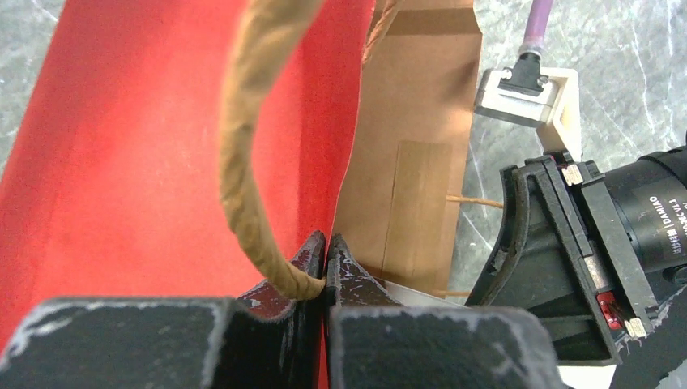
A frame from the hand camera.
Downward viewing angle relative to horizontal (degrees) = 78
